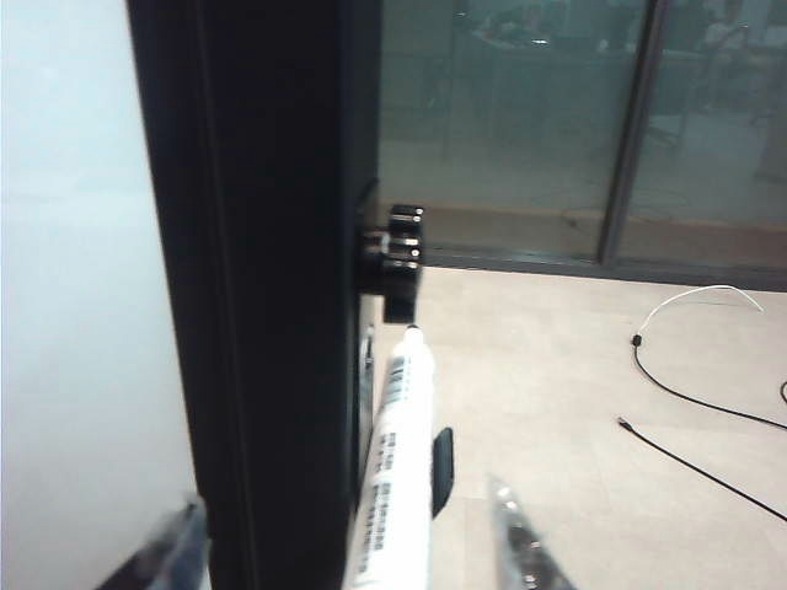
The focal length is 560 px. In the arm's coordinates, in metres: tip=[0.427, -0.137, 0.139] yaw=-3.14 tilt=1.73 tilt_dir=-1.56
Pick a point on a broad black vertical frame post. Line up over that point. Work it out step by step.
Broad black vertical frame post: at (260, 283)
Spot straight below the gripper: (348, 510)
Error right in the image ≈ -0.015 m
Error up in the image ≈ 0.007 m
Image right, in the arm's axes = (cos(yaw), sin(yaw)) = (cos(-3.14), sin(-3.14)) = (-1.000, -0.002)
Image up, in the arm's axes = (-sin(yaw), cos(yaw)) = (0.002, -1.000)
Move = error right × image right + error up × image up = -0.015 × (-1.000, -0.002) + 0.007 × (0.002, -1.000) = (0.015, -0.007) m
New position = tip + move = (0.427, -0.137) + (0.015, -0.007) = (0.442, -0.144) m
Distance to move = √(0.015² + (-0.007)²) = 0.017 m
Lined up before moving (within 0.02 m)? 0.017 < 0.02, so yes
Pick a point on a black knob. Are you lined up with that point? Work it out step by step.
Black knob: at (394, 262)
Spot straight below the gripper: (348, 510)
Error right in the image ≈ 0.006 m
Error up in the image ≈ 0.014 m
Image right, in the arm's axes = (cos(yaw), sin(yaw)) = (cos(-3.14), sin(-3.14)) = (-1.000, -0.002)
Image up, in the arm's axes = (-sin(yaw), cos(yaw)) = (0.002, -1.000)
Move = error right × image right + error up × image up = 0.006 × (-1.000, -0.002) + 0.014 × (0.002, -1.000) = (-0.006, -0.014) m
New position = tip + move = (0.427, -0.137) + (-0.006, -0.014) = (0.421, -0.151) m
Distance to move = √((-0.006)² + (-0.014)²) = 0.015 m
Lined up (within 0.02 m)? 0.015 < 0.02, so yes
